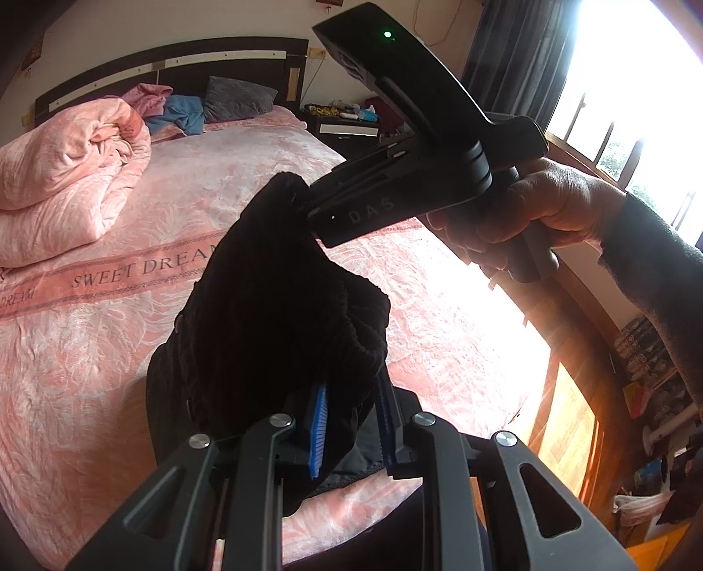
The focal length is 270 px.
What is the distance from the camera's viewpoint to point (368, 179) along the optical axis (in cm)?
11.1

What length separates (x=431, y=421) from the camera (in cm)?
7.9

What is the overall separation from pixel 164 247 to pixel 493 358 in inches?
28.98

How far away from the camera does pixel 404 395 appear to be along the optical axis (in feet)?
0.32

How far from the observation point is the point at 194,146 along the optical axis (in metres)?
0.89

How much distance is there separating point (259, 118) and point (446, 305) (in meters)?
1.39

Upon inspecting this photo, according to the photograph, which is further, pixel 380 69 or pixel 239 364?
pixel 239 364

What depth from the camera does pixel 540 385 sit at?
99.8 cm

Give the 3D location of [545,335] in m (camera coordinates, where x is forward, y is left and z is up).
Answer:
(1.229, -1.100, -0.211)

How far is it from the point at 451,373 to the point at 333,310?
38.2 centimetres

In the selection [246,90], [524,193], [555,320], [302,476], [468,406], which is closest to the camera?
[302,476]

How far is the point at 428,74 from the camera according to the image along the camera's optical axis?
0.08m

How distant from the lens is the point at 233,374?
12.9cm

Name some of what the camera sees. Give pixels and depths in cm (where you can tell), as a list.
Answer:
- nightstand (346, 123): 151.2 cm
- pink bed (88, 351)

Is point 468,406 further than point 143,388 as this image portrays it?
Yes

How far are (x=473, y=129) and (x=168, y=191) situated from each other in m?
0.86

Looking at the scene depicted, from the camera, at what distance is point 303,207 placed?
0.13m

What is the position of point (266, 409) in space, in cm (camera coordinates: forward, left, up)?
(12.5, 4.3, -5.7)
